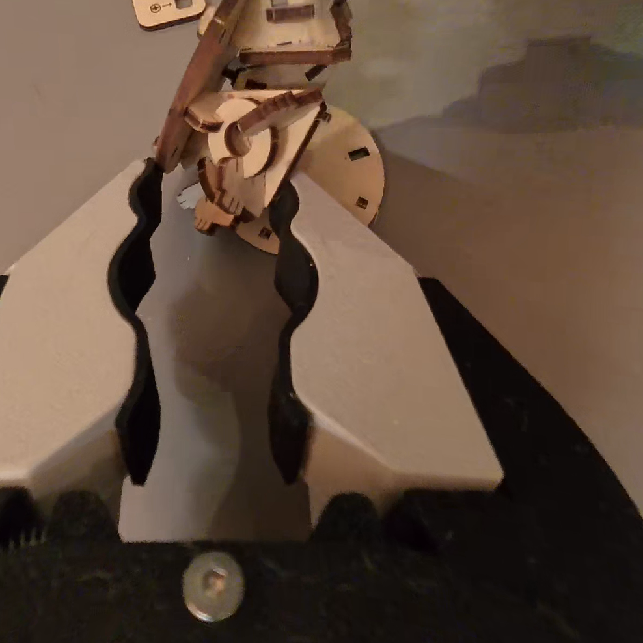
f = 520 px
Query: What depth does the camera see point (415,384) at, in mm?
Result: 82 mm.
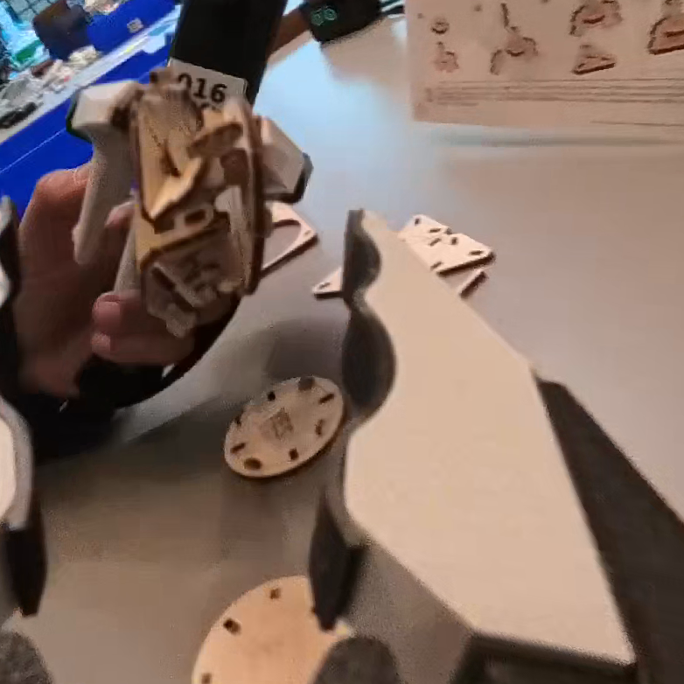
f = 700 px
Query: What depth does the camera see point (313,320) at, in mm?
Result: 340 mm.
